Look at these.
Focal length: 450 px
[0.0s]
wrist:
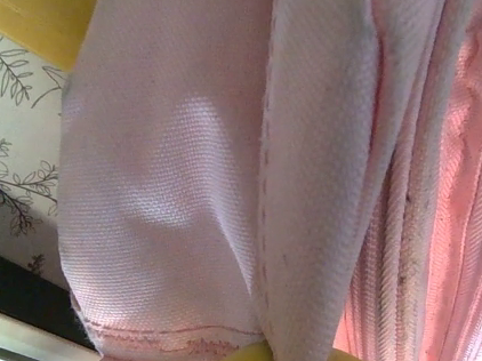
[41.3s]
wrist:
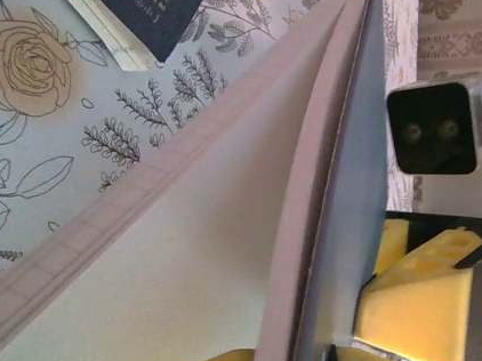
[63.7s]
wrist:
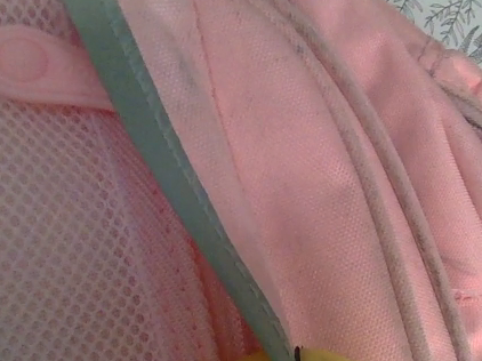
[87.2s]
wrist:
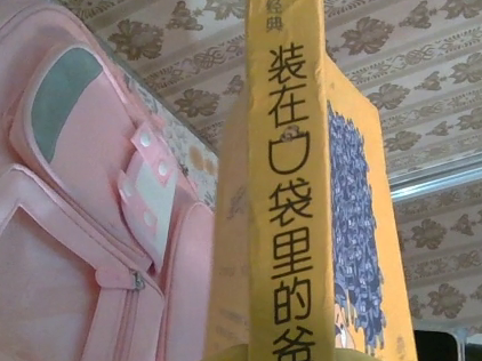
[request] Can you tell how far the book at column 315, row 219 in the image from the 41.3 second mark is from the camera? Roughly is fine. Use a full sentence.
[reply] The camera sees the book at column 315, row 219 in the image from the 41.3 second mark at a depth of 0.08m.
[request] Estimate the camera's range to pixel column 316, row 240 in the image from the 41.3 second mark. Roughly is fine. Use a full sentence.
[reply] The image puts pixel column 316, row 240 in the image from the 41.3 second mark at a depth of 0.08m.
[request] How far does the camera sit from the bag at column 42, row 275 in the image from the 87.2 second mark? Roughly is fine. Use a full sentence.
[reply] Measured from the camera, the bag at column 42, row 275 in the image from the 87.2 second mark is 0.25m away.
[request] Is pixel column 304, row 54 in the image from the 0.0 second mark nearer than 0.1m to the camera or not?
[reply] Yes
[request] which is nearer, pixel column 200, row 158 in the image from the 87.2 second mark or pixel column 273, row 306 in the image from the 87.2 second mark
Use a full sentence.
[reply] Depth-wise, of pixel column 200, row 158 in the image from the 87.2 second mark and pixel column 273, row 306 in the image from the 87.2 second mark, the nearer is pixel column 273, row 306 in the image from the 87.2 second mark.
